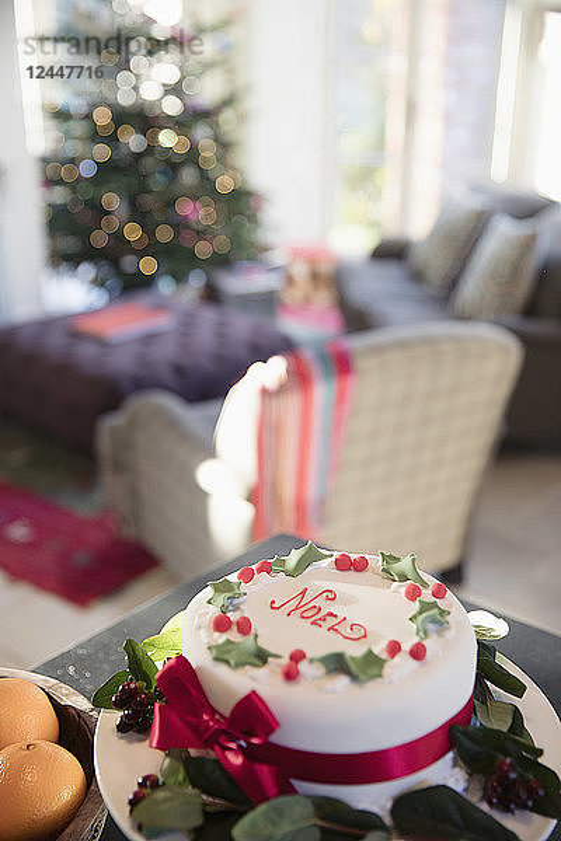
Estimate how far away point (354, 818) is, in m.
0.62
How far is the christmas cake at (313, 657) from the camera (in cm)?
66.3
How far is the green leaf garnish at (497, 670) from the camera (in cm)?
78.1
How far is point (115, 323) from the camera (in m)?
3.60
